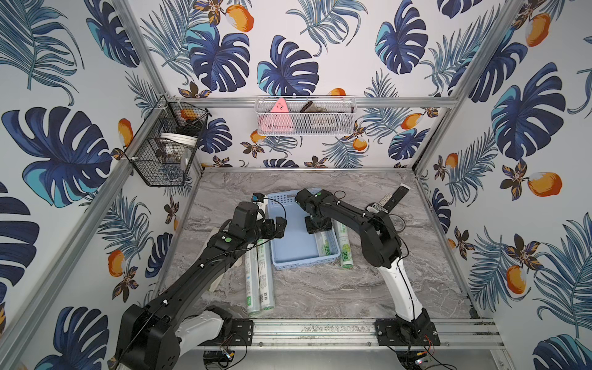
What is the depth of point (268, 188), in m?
1.161
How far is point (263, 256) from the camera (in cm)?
88.5
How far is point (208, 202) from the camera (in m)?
1.102
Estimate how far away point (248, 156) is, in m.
1.232
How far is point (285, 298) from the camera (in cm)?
83.4
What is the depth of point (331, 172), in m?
1.244
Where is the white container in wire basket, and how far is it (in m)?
(183, 150), 0.819 m
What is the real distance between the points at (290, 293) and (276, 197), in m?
0.407
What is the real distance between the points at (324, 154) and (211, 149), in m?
0.586
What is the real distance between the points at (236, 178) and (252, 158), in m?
0.143
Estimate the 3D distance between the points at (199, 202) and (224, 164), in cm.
27.9
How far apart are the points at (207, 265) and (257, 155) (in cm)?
81.5
